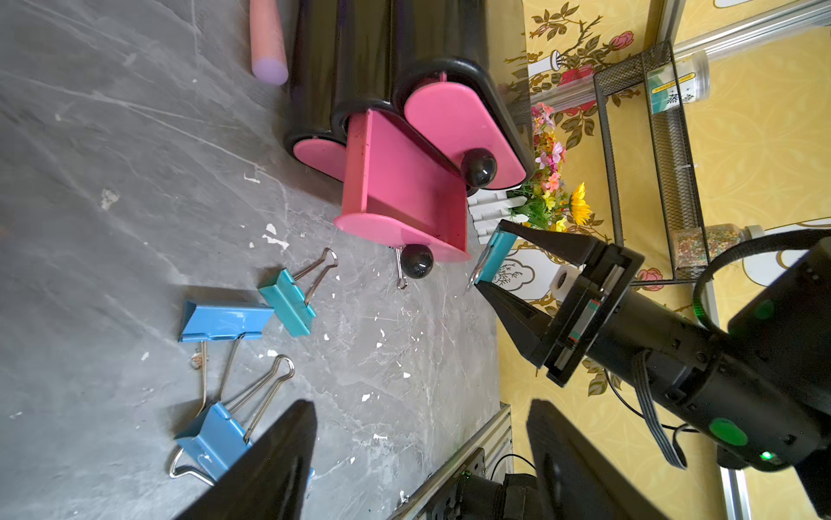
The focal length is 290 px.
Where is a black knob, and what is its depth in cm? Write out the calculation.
Position in the image: (477, 163)
Edges: (470, 150), (487, 184)
Size in pixels = sqrt((487 - 470)**2 + (184 - 150)**2) = 38 px
True size ~ 2.9 cm
Depth = focal length * true size / size in pixels = 290 * 2.9 / 38 = 22.1 cm
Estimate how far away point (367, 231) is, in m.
0.22
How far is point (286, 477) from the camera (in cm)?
8.4
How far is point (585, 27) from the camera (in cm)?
59.2
